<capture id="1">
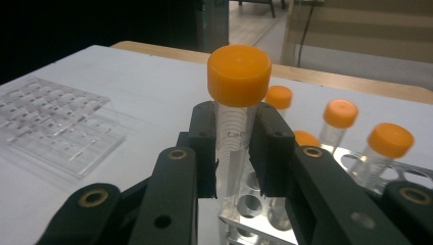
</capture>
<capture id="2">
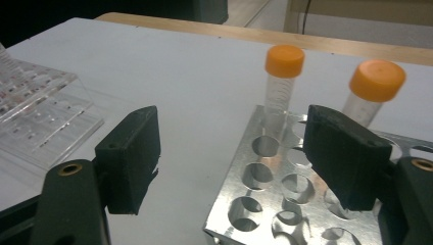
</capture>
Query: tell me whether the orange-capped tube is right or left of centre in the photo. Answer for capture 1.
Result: right
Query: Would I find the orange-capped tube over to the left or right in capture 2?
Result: right
